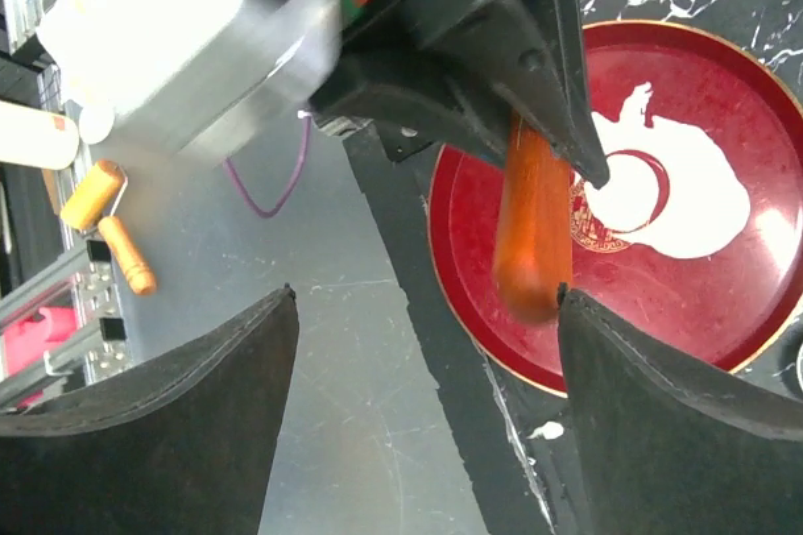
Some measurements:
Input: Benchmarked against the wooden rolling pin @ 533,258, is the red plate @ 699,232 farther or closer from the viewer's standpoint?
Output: Farther
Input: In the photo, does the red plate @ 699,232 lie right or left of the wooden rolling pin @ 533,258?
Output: Right
